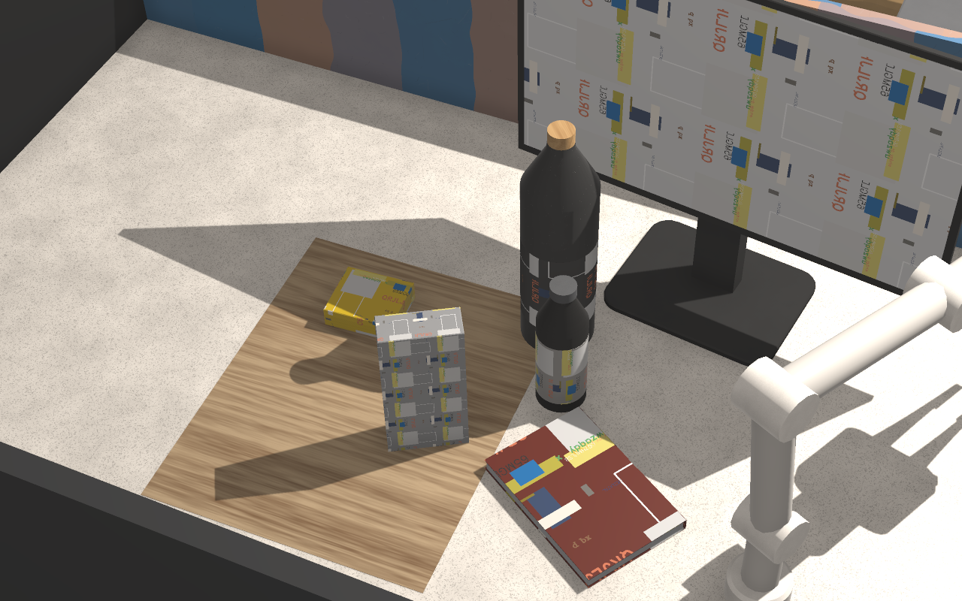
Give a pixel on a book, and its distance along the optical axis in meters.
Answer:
(585, 496), 1.727 meters

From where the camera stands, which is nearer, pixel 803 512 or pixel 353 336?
pixel 803 512

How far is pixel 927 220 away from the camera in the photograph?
168.4cm

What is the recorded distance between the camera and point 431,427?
1.770m

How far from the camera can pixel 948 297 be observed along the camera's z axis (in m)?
1.500

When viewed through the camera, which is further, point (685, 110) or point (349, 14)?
point (349, 14)

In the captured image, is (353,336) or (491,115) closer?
(353,336)

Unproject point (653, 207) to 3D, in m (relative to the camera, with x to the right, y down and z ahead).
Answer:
(0.220, -0.119, 2.051)

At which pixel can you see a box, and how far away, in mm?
(367,300), 1913 mm

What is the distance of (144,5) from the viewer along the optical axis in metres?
2.324

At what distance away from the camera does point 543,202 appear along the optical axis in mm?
1716

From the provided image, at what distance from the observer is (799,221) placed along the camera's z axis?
1.783 m

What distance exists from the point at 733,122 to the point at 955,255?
16.51 inches

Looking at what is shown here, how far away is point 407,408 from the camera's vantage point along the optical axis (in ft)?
5.713

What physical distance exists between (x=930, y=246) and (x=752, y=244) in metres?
0.329

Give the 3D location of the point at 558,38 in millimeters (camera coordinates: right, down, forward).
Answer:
(86, -293, 1797)

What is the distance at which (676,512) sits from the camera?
1710 mm

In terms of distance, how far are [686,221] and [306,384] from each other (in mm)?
532
